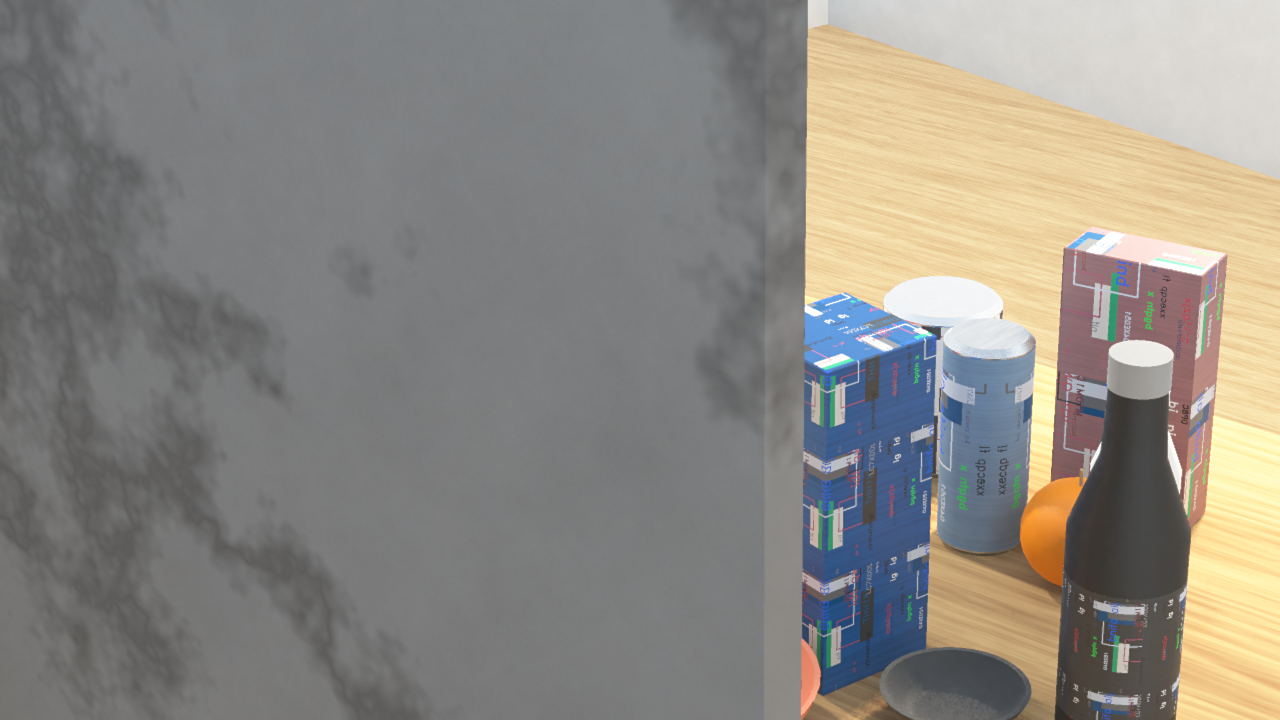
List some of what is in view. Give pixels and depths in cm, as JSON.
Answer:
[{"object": "can", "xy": [985, 435], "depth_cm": 142.1}, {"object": "bottle", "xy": [1126, 556], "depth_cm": 117.3}]

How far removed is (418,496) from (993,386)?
610 millimetres

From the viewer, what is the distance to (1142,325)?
4.709ft

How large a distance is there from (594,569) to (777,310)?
0.131m

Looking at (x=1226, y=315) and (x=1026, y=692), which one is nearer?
(x=1026, y=692)

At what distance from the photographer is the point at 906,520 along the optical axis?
1.314 m

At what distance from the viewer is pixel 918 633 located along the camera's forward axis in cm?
135.1

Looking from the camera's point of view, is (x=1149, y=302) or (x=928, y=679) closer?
(x=928, y=679)

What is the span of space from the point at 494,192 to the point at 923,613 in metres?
0.623

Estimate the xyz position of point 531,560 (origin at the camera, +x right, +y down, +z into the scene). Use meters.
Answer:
(-0.037, 0.068, 0.839)

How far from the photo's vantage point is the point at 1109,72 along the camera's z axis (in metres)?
4.447

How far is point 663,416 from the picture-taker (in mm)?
774

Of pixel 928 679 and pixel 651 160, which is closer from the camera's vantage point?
pixel 651 160

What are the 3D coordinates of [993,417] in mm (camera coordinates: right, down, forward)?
(203, 33, 1416)

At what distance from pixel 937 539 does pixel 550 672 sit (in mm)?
660

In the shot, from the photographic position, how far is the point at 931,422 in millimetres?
1300

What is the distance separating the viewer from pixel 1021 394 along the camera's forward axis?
1.417 meters

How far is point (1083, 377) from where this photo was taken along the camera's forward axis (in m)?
1.470
